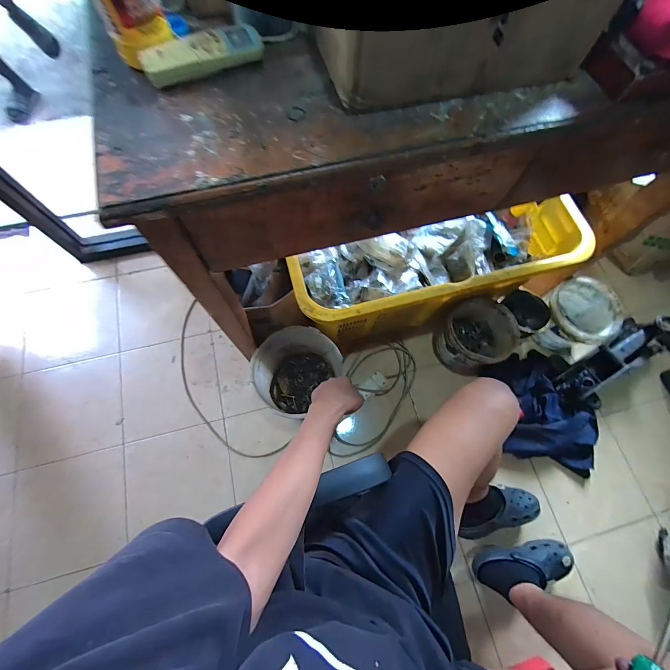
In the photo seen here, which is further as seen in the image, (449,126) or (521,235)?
(521,235)

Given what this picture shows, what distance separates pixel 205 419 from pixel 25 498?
55.6 cm

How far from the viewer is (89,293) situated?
4.483 ft

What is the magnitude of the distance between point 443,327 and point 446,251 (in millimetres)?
247

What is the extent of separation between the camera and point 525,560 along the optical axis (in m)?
0.83

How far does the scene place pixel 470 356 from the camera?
3.019 ft

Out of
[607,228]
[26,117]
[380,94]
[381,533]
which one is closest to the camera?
[380,94]

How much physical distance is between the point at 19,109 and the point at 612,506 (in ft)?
10.83

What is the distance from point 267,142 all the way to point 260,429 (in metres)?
0.85

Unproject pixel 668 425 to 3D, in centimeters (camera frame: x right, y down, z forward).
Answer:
(112.1, 30.3, 106.0)

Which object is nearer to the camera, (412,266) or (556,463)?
(412,266)

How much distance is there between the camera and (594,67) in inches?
15.69

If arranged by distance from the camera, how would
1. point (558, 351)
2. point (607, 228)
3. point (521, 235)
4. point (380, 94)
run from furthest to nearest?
point (558, 351) > point (521, 235) > point (607, 228) > point (380, 94)

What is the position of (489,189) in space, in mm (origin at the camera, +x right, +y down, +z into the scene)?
(236, -222, 482)

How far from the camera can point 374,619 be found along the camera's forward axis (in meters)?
0.38

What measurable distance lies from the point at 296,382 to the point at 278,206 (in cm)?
67.2

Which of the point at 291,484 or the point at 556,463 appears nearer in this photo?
the point at 291,484

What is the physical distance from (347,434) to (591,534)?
0.78m

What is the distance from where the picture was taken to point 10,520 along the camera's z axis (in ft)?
3.04

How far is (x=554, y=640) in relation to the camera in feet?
1.91

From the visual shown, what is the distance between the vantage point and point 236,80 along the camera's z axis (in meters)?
0.38

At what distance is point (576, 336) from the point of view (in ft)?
3.23

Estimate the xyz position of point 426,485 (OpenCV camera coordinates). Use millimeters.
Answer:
(135, 221, 463)
